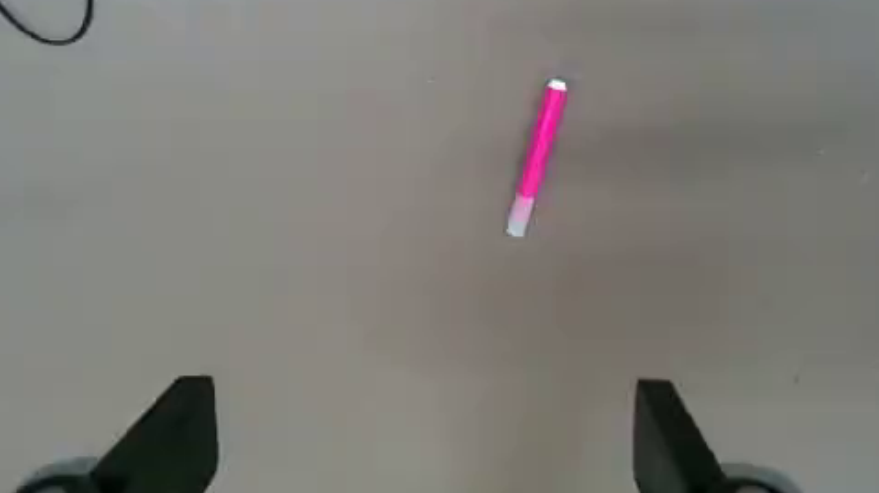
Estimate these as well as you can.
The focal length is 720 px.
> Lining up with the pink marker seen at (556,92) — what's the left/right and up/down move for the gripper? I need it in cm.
right: 7.1 cm, up: 5.1 cm
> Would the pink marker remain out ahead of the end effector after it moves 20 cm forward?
yes
